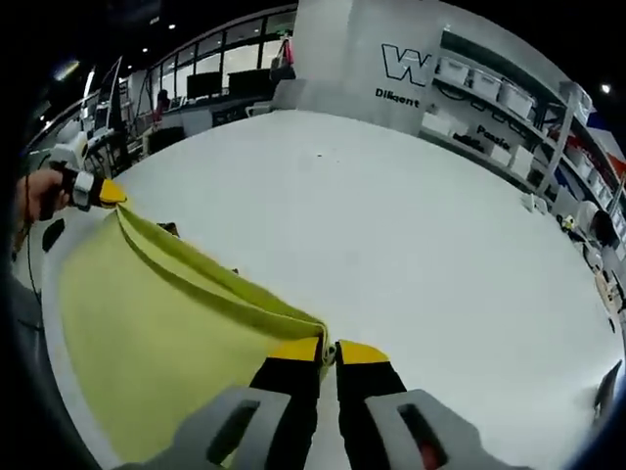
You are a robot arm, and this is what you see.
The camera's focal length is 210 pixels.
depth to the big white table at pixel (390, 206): 28.1 cm
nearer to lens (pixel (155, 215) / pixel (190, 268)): Pixel (190, 268)
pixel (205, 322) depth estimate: 12.9 cm
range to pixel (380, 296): 17.2 cm
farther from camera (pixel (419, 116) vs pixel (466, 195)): Pixel (419, 116)
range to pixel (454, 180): 42.7 cm
